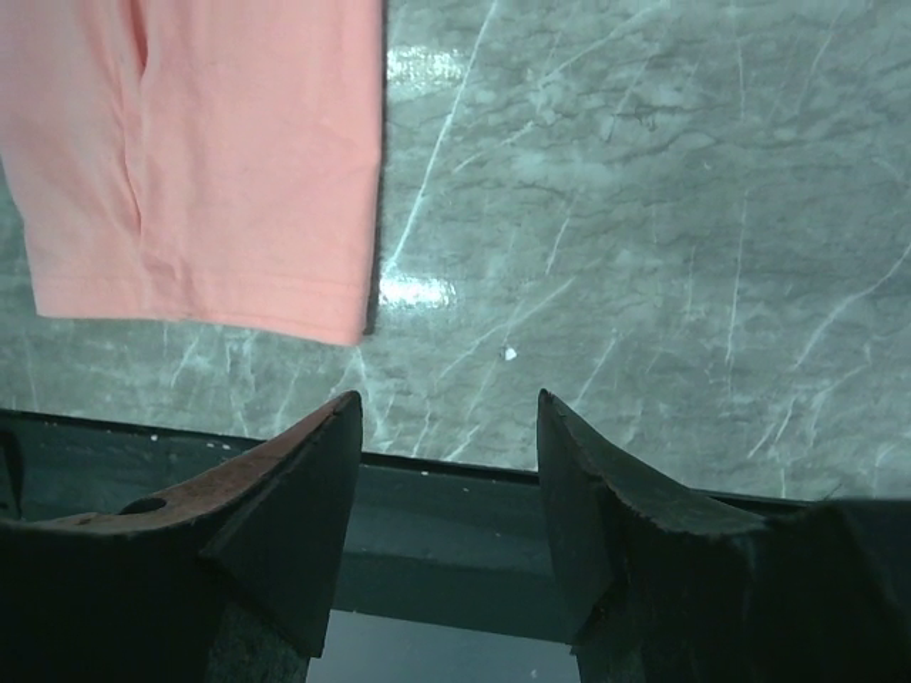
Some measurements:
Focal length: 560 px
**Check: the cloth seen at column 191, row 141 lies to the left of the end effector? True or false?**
True.

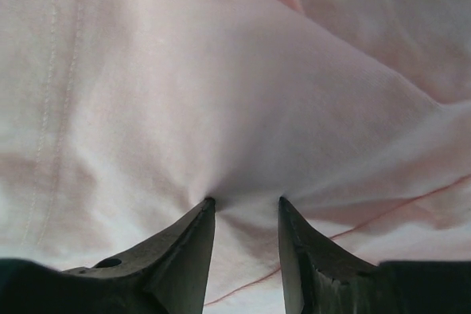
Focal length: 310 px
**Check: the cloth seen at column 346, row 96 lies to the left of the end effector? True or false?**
False.

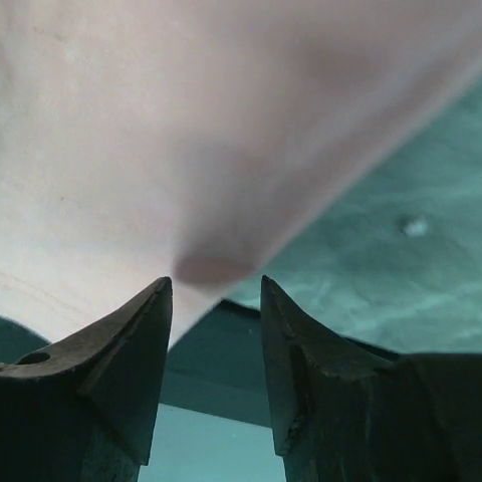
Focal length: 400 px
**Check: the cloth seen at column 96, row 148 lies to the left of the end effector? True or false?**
True.

